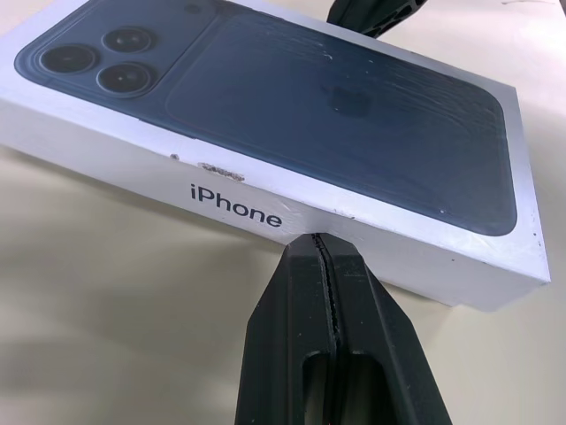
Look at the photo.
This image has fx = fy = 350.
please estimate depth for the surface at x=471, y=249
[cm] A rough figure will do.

Estimated at 9 centimetres.

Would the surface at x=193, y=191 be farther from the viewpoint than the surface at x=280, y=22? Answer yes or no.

no

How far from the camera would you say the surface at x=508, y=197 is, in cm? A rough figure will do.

10 centimetres, roughly.

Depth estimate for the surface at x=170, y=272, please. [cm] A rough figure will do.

It's 12 centimetres away.

